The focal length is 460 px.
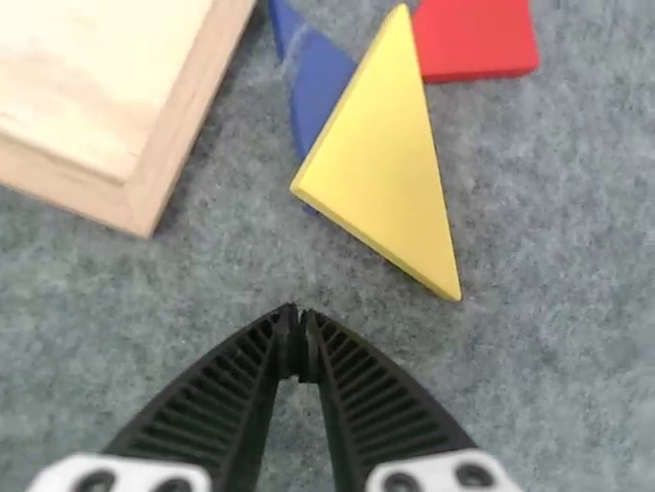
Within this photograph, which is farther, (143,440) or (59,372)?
(59,372)

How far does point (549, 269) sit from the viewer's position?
176 millimetres

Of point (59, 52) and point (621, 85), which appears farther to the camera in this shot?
point (621, 85)

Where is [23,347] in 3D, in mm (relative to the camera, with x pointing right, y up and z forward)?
(-76, -27, 118)

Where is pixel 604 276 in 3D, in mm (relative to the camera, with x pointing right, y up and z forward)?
(112, -14, 185)

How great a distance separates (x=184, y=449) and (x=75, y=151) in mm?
85

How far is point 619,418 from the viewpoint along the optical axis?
0.183 meters

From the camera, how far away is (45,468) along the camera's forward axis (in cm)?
11.7

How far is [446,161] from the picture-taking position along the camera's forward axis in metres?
0.164

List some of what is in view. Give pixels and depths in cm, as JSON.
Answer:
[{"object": "yellow triangle", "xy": [387, 164], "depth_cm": 14.1}]

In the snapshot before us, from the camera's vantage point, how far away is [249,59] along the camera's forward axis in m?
0.144

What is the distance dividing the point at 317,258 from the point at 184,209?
4.2 centimetres

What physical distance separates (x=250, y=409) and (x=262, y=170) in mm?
75

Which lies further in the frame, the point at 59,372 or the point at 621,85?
the point at 621,85

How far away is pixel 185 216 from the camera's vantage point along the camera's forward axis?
0.134 m

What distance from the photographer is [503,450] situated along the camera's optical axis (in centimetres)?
16.3

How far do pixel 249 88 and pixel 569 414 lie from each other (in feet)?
0.533

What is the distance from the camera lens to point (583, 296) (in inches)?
7.13
